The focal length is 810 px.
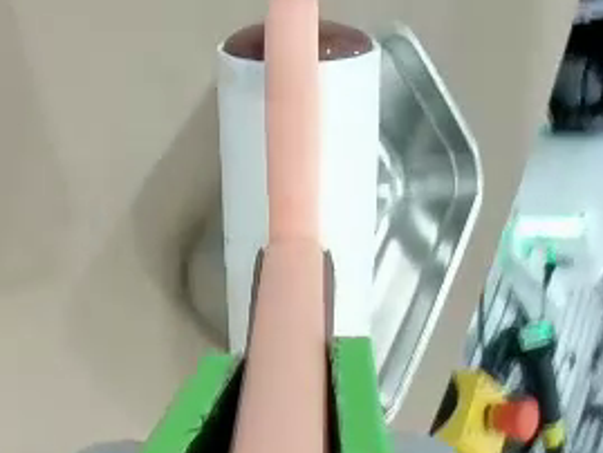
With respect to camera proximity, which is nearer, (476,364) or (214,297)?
(214,297)

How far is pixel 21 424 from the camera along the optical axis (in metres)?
0.303

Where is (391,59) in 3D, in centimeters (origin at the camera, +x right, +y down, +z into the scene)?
(4.8, -8.9, 42.8)

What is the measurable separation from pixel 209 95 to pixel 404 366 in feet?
0.543

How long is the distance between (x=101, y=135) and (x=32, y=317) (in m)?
0.083

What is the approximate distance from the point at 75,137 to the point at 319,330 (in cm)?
20.7

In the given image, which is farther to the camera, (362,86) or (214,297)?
(214,297)

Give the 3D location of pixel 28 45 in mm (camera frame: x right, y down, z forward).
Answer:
(-111, -72, 311)

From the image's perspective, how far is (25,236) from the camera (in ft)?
1.014

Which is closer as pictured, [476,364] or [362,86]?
[362,86]

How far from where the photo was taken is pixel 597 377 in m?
1.114

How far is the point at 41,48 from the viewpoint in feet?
1.036

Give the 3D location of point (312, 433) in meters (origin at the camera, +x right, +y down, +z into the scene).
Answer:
(0.002, 0.034, 0.129)

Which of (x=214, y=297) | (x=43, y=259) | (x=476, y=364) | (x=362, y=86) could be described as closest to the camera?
(x=362, y=86)

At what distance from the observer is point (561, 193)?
0.865 m

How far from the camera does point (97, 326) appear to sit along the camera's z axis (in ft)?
1.092

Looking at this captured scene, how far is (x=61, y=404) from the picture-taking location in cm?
31.7

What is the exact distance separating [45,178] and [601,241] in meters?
0.718

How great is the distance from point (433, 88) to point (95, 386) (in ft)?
0.788

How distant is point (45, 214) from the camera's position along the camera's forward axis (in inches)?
12.45

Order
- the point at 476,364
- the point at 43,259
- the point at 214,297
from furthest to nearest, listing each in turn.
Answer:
the point at 476,364 > the point at 214,297 > the point at 43,259

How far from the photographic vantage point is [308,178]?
181mm

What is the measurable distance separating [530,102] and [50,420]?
485 millimetres
